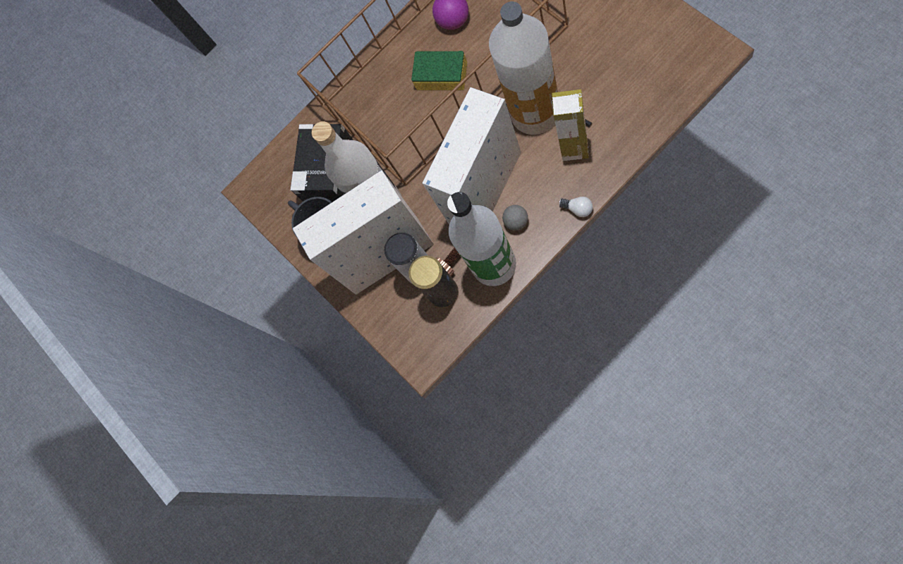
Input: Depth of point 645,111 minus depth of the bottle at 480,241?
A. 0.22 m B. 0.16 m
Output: A. 0.22 m
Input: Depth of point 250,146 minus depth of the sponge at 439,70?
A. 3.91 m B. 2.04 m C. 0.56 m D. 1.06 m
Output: D. 1.06 m
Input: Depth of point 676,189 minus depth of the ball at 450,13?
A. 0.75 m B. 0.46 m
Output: A. 0.75 m
